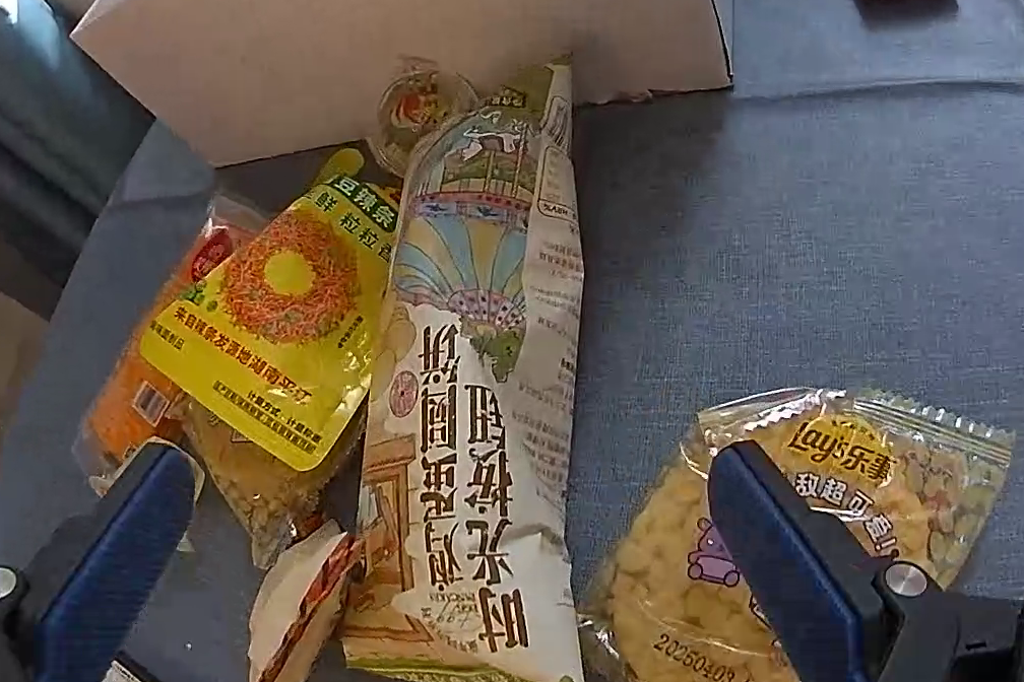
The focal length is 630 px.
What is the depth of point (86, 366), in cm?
31.4
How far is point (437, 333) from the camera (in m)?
0.149
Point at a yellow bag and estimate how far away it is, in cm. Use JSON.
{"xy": [272, 340], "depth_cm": 19.2}
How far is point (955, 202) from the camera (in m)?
0.141
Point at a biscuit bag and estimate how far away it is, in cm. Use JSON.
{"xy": [464, 601], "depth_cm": 11.8}
